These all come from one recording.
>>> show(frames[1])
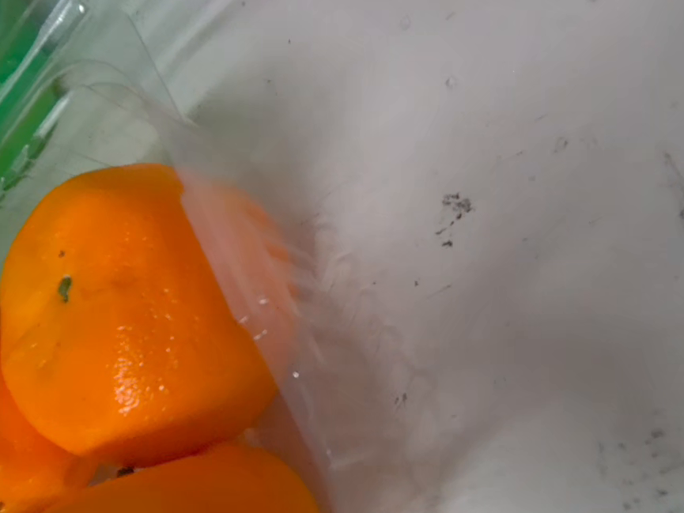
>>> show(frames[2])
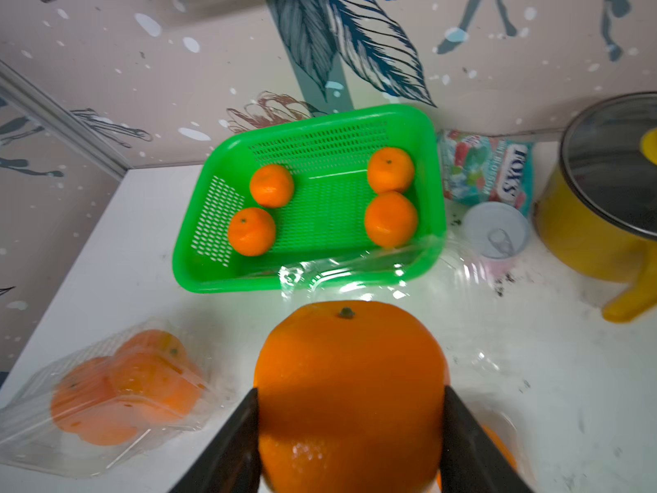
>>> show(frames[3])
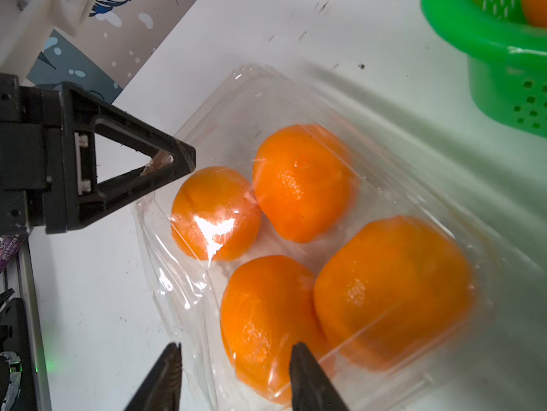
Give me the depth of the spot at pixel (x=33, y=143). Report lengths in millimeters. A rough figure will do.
104mm
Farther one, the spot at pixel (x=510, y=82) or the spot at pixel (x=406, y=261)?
The spot at pixel (x=510, y=82)
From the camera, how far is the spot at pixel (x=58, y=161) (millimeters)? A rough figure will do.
111mm
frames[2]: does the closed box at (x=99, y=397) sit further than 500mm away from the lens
Nope
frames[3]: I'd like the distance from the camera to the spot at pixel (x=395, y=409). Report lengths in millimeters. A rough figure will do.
170mm
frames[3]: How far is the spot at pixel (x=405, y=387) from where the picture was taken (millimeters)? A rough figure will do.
172mm
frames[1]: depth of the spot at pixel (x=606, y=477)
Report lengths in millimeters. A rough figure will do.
114mm
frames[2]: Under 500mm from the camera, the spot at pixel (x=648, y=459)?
Yep
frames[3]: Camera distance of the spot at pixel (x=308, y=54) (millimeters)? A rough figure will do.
290mm
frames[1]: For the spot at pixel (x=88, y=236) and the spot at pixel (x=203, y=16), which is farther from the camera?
The spot at pixel (x=203, y=16)
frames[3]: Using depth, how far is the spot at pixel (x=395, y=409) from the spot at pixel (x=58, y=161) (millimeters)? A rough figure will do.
221mm
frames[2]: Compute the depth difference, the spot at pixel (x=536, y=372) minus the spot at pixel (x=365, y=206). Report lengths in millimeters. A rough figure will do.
-164mm
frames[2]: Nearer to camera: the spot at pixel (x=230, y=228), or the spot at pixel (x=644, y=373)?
The spot at pixel (x=644, y=373)
